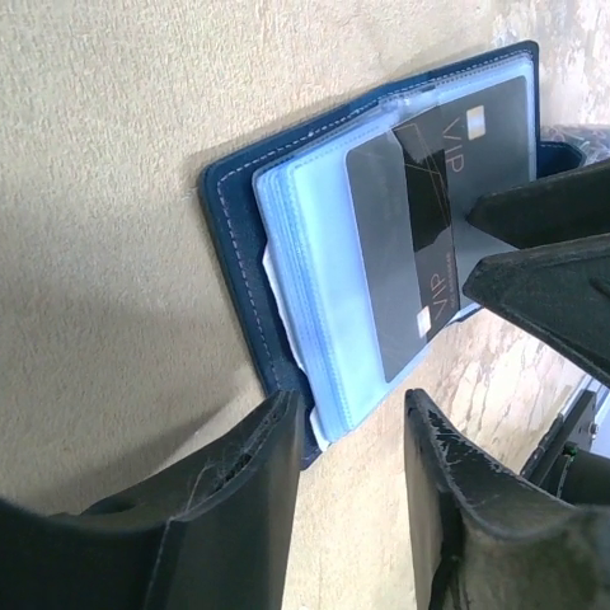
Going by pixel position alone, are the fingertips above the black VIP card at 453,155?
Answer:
no
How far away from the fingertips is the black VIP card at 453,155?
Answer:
approximately 102 millimeters
